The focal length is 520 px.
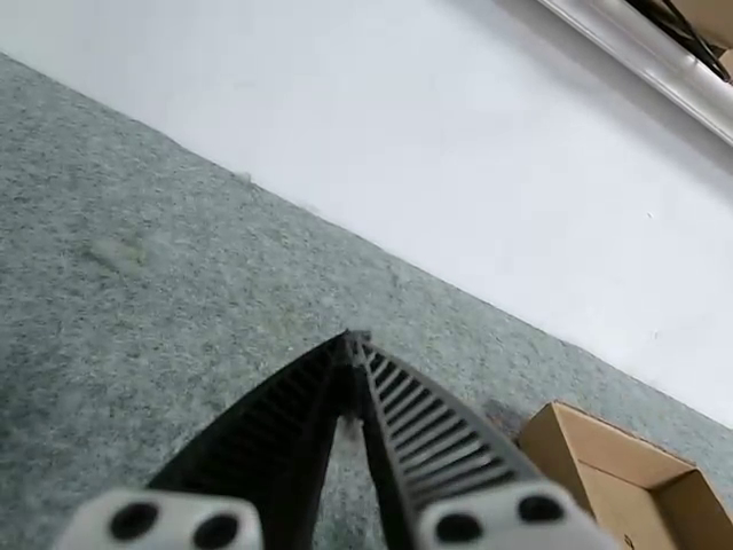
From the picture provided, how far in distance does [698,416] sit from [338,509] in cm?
53.5

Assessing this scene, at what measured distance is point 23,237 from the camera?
0.276 metres

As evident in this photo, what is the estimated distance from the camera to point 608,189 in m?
0.467

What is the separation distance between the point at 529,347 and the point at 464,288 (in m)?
0.085

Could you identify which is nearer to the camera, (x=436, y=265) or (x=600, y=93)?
(x=600, y=93)

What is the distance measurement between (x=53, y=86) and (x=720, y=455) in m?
0.728

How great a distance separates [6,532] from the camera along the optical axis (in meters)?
0.176

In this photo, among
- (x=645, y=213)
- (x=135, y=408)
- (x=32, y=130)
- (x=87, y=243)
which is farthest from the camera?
(x=645, y=213)

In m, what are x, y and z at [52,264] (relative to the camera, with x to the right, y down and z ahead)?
(-0.166, -0.006, 0.273)

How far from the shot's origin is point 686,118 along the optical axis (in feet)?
1.414

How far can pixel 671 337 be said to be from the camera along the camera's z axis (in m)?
0.565

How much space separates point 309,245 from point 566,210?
24.0cm

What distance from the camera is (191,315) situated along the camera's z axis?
11.76 inches

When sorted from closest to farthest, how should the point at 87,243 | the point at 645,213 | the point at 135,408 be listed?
the point at 135,408 → the point at 87,243 → the point at 645,213

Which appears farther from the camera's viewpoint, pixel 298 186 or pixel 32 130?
pixel 298 186

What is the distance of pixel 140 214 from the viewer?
1.121 ft

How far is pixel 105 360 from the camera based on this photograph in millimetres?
247

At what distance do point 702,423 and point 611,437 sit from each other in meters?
0.305

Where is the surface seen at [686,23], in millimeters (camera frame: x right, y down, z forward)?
(217, -171, 349)

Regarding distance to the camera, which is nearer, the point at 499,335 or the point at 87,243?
the point at 87,243

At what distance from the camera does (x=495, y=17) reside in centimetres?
38.8

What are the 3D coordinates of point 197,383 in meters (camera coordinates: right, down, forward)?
(-0.086, 0.055, 0.265)
